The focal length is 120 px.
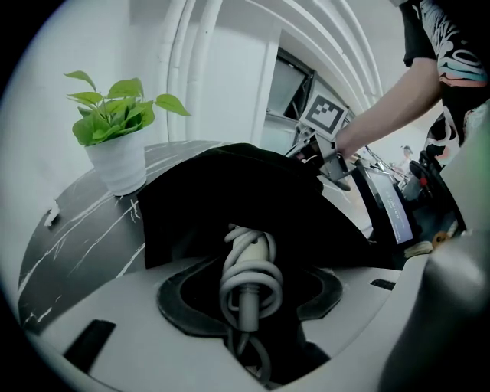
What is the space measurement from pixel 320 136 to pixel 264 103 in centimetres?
102.9

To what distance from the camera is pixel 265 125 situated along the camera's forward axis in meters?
1.36

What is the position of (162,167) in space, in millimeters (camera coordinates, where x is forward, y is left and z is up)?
(241, 206, 69)

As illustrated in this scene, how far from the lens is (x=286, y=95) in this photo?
4.507 feet

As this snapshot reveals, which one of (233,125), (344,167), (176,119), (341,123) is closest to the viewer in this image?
(341,123)

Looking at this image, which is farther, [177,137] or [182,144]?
[177,137]

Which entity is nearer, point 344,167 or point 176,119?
point 344,167

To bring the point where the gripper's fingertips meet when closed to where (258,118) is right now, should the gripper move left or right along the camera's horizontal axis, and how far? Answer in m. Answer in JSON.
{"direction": "right", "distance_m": 0.092}

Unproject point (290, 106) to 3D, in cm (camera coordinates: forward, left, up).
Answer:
(154.8, -69.8, 146.2)

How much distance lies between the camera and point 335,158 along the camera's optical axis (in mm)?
179

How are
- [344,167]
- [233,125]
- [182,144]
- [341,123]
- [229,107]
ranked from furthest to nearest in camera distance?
[233,125], [229,107], [182,144], [344,167], [341,123]

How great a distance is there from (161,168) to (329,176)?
1.217 ft

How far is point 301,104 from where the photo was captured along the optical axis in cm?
140.6

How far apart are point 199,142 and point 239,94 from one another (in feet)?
2.10

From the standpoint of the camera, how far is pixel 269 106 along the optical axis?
57.14 inches

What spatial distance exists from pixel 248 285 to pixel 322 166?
0.757 ft

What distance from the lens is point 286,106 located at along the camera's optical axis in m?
1.58

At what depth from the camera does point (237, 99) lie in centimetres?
75.2

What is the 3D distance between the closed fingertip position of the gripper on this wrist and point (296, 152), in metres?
0.18

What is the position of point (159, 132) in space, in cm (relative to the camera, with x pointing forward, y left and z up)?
(49.7, 48.0, 34.8)

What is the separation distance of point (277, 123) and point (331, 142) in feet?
5.19

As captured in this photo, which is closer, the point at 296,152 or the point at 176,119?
the point at 296,152

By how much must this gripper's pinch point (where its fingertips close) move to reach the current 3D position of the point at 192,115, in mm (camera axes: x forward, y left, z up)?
(433, 319, 510)

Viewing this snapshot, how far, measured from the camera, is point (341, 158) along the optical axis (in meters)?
0.18

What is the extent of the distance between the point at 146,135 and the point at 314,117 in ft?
2.55

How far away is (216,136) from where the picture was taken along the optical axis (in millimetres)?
859
